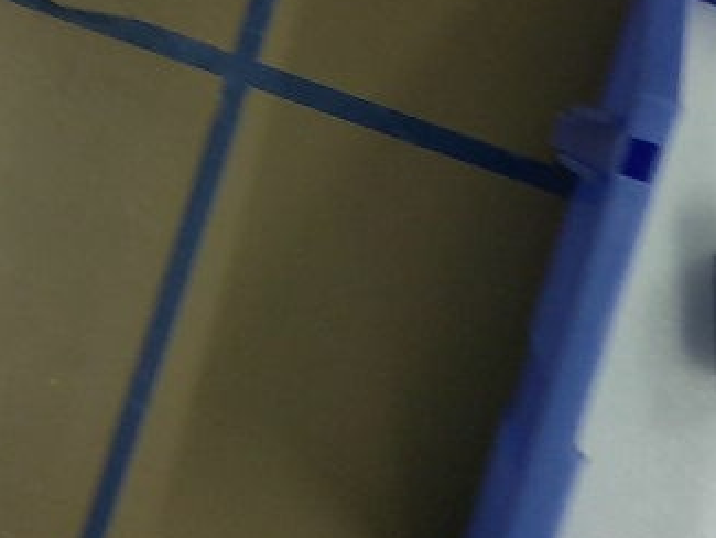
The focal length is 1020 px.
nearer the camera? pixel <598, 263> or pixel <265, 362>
Pixel <598, 263>
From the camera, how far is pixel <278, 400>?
42.5 centimeters
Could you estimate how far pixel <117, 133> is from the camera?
40.8 centimeters
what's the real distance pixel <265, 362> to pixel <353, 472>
5.9 centimeters
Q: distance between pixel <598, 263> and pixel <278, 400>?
19.1 centimeters
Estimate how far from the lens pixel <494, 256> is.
40.7 centimeters
